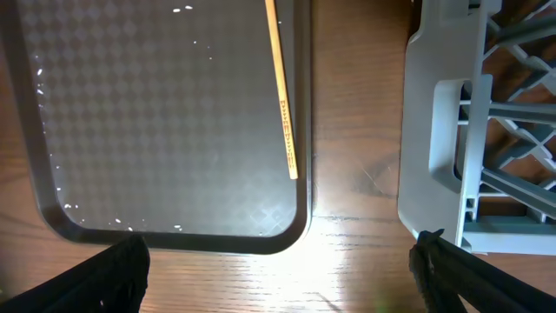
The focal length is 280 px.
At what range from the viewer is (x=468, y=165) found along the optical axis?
0.491 ft

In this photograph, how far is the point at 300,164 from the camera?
0.869ft

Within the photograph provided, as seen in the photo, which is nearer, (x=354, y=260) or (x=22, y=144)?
(x=354, y=260)

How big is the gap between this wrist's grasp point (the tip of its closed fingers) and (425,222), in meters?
0.15

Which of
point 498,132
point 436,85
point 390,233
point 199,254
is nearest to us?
point 436,85

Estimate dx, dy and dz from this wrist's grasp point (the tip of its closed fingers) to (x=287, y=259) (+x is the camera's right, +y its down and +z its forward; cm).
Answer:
(1.3, 7.3, 19.7)

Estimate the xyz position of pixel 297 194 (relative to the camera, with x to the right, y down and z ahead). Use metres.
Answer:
(0.021, 0.037, 0.271)

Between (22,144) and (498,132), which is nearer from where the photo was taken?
(498,132)

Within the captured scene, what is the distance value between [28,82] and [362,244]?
0.38 meters

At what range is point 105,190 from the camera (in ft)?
1.00

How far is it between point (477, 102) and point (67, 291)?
0.18 m

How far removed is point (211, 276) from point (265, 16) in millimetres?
269

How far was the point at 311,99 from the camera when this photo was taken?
0.25 metres

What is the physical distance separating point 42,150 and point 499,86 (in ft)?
1.46

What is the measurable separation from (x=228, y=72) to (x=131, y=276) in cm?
20.4

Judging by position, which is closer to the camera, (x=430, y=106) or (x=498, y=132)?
(x=430, y=106)

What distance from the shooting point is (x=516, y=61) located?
0.22 metres

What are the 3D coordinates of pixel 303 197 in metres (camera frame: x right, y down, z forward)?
(0.027, 0.041, 0.271)

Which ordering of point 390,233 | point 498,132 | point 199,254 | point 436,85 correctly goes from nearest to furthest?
point 436,85 → point 498,132 → point 390,233 → point 199,254

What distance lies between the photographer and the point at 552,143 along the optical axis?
0.754ft

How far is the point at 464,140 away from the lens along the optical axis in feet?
0.59

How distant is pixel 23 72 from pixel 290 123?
0.28 metres

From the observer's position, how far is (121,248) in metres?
0.08

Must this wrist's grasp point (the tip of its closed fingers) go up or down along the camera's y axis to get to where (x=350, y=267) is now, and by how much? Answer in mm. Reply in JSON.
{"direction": "down", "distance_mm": 78}

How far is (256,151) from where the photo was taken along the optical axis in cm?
26.9

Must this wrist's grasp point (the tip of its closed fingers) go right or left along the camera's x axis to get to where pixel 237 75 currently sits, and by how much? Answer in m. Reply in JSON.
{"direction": "left", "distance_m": 0.034}

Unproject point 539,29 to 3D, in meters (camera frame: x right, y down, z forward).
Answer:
(0.178, -0.085, 0.188)
